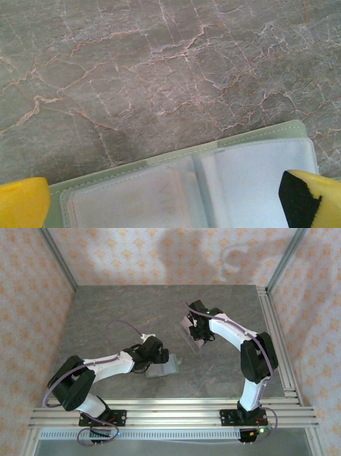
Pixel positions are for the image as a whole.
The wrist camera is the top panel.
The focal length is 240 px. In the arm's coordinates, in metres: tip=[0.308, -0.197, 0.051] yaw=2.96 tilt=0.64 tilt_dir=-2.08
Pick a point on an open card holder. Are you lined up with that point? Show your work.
Open card holder: at (211, 191)
Where the gripper would land, going straight down: (149, 169)
Gap right in the image ~ 0.035 m
Gap up in the image ~ -0.013 m
Image right, in the arm's axes = (cos(yaw), sin(yaw)) = (cos(2.96), sin(2.96)) = (-0.984, 0.181)
Image up, in the arm's axes = (-sin(yaw), cos(yaw)) = (-0.181, -0.984)
Move = gap right * image right + gap up * image up = 0.035 * (-0.984, 0.181) + (-0.013) * (-0.181, -0.984) = (-0.032, 0.019) m
New position = tip + move = (0.308, -0.197) + (-0.032, 0.019) = (0.276, -0.178) m
Length of the move = sqrt((-0.032)**2 + 0.019**2) = 0.037 m
Lined up (within 0.02 m)? 0.037 >= 0.02, so no
